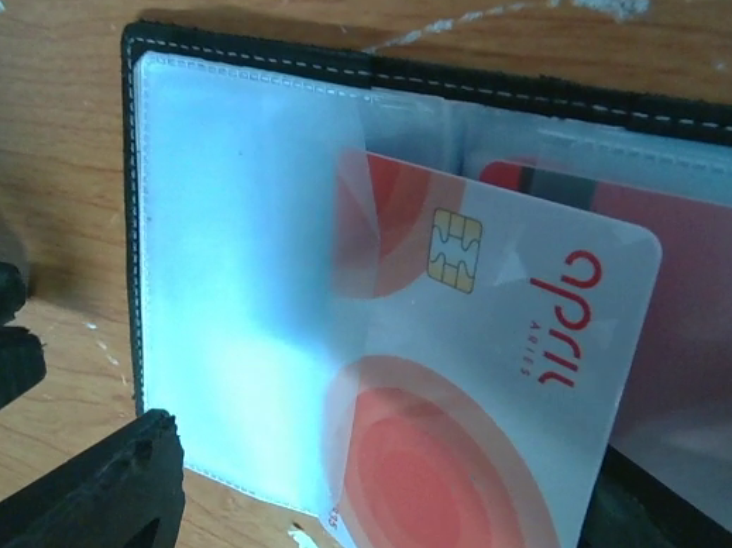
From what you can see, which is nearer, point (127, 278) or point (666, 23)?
point (666, 23)

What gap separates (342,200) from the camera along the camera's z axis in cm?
9.6

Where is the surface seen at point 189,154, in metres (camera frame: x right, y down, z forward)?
(-0.034, -0.023, 0.105)

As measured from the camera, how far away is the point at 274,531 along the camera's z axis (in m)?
0.151

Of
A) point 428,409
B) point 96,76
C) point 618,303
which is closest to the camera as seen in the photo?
point 618,303

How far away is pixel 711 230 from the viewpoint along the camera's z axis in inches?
3.12

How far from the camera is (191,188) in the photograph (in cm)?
10.7

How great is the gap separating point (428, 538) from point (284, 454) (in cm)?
3.7

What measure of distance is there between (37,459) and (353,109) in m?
0.171

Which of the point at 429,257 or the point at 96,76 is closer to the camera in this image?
the point at 429,257

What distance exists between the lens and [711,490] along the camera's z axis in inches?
3.68

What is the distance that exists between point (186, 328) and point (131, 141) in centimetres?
4.2

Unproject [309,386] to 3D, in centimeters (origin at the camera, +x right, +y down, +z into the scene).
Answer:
(-1.1, 2.2, 11.1)

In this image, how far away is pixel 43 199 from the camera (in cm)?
14.3

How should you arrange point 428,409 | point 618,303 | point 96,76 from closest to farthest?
point 618,303 → point 428,409 → point 96,76

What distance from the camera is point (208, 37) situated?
4.12 inches

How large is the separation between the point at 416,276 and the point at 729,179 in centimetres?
4.7

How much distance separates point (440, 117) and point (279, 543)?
0.122m

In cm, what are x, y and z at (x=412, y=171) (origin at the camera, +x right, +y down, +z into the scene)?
(0.7, -1.6, 8.6)

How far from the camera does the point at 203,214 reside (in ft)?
0.354

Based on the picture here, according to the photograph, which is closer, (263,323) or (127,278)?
(263,323)

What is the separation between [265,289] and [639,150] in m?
0.069

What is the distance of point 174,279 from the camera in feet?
0.381
